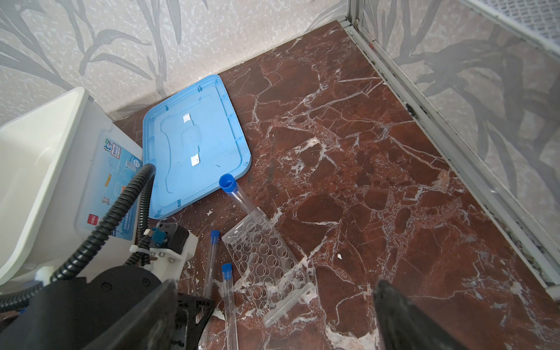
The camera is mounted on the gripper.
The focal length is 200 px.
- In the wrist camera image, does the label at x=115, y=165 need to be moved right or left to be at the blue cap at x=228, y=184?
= right
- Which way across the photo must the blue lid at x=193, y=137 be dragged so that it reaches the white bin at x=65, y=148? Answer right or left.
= left
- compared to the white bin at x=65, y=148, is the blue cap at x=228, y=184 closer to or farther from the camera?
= closer
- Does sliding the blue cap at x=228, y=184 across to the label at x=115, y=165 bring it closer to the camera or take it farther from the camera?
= farther
